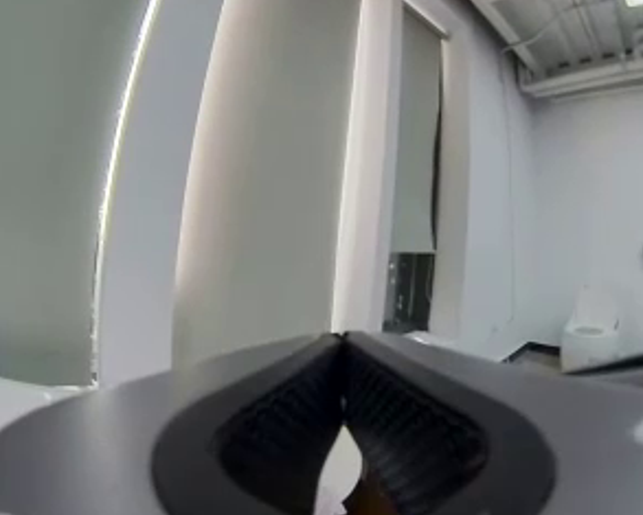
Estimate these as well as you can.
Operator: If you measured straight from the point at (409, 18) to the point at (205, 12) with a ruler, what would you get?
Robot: It's about 1.44 meters.
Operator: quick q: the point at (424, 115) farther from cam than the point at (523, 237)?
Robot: no
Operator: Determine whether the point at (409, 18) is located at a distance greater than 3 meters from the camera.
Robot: no
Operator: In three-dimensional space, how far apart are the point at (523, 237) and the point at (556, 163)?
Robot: Around 0.84 meters, point to point.
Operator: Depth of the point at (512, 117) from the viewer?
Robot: About 2.28 meters from the camera.
